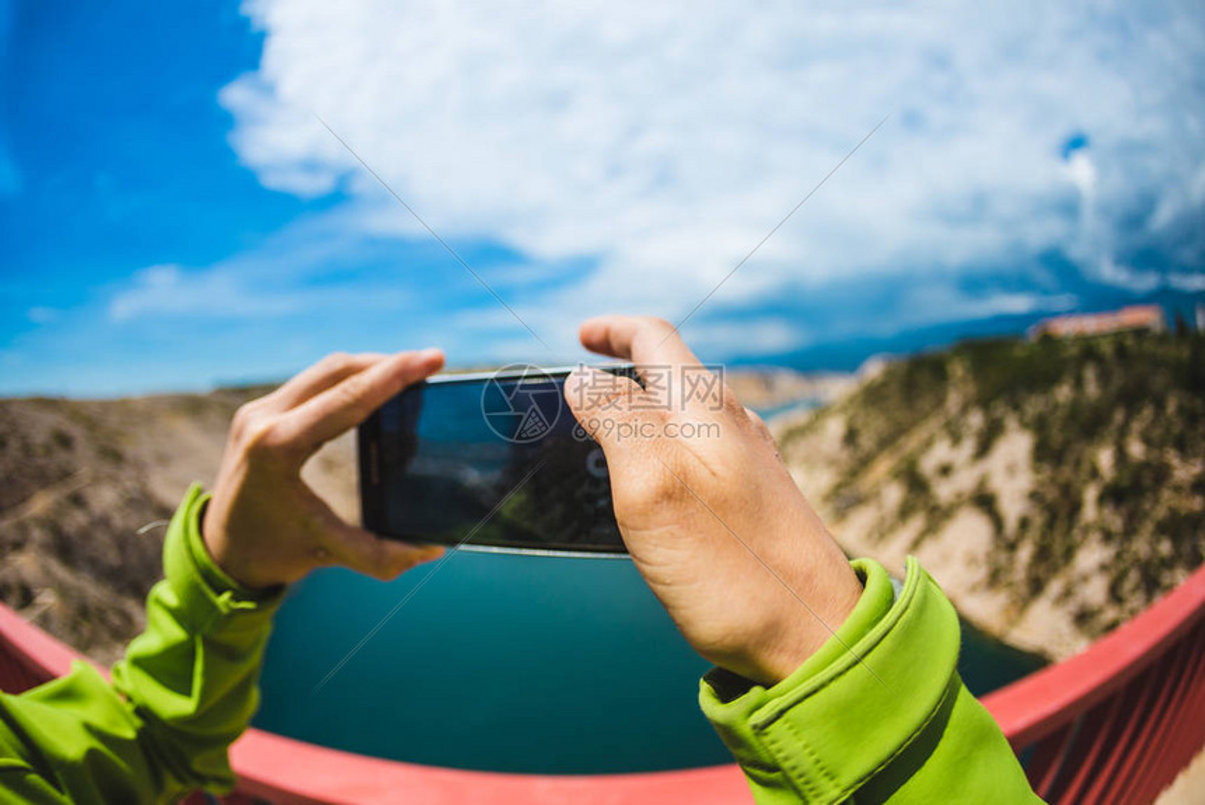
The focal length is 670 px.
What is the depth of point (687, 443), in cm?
17.6
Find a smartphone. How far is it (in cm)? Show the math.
Pixel: (488, 466)
Edges: (359, 449), (608, 483)
Size in the image = sqrt((608 - 359)**2 + (483 - 449)**2) = 251 px
Actual size ~ 11.5 cm
Depth = focal length * actual size / size in the image = 670 * 11.5 / 251 = 30.7 cm
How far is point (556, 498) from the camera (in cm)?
28.8
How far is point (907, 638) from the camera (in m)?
0.148
